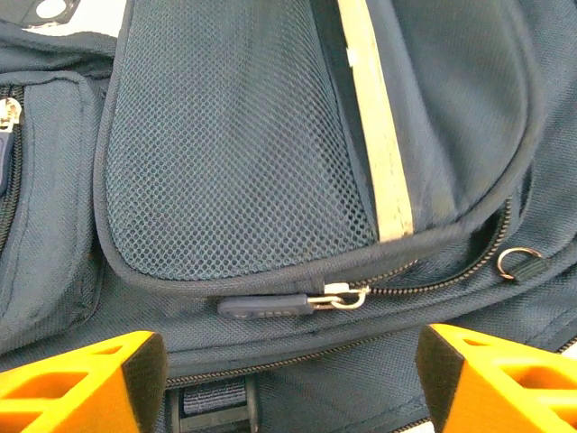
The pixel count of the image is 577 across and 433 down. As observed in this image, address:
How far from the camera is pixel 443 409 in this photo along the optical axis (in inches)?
3.16

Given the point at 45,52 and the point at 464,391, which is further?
the point at 45,52

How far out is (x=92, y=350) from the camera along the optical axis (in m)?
0.079

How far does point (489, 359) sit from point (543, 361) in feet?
0.034

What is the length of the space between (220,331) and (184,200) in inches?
1.94

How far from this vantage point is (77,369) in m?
0.071

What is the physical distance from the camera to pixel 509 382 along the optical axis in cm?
6.2

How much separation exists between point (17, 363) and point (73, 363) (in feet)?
0.287

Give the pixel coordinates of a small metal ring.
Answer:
(520, 262)

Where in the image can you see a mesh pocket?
(225, 152)

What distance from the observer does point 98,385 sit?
65 mm

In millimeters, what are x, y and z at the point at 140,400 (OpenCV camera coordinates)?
(-34, 43, 81)

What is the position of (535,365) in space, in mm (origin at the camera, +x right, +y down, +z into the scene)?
(50, 30, 69)

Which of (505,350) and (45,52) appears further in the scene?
(45,52)

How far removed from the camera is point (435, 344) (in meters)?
0.083

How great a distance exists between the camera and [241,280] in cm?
11.0

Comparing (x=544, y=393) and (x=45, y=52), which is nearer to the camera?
(x=544, y=393)

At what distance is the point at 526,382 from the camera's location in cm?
7.1
